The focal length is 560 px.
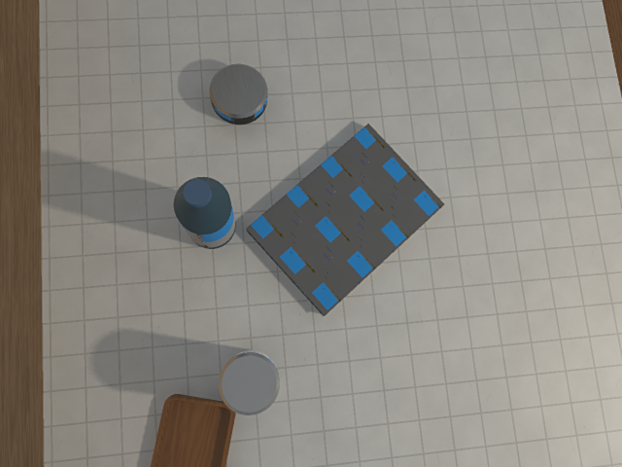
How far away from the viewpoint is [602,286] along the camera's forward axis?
0.851 m

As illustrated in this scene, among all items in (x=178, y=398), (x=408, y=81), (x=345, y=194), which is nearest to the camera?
(x=178, y=398)

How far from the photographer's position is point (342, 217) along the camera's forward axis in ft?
2.682

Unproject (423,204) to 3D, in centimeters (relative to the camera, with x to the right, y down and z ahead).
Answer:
(16.6, -4.3, 83.2)

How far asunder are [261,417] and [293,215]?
28.6cm

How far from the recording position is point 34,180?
4.134 ft

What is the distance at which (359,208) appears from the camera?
822mm

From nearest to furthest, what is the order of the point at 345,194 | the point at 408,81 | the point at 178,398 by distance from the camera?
1. the point at 178,398
2. the point at 345,194
3. the point at 408,81

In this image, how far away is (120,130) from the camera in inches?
32.67

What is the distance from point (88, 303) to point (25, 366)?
47.9 centimetres

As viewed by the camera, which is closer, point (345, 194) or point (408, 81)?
point (345, 194)

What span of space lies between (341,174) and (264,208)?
0.124m

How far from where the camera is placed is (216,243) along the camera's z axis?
0.773m

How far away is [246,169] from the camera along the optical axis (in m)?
0.836

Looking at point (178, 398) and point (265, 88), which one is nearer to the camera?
point (178, 398)

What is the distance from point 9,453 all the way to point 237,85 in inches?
31.42

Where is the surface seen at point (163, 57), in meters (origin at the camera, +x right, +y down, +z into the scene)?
(-0.225, -0.268, 0.857)

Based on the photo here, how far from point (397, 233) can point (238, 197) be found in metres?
0.240

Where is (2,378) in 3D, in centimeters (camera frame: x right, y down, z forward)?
(-56.8, 26.7, 103.2)

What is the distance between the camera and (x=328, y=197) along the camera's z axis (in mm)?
821

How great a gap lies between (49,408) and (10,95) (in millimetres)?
717

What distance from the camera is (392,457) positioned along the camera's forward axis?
2.555 ft
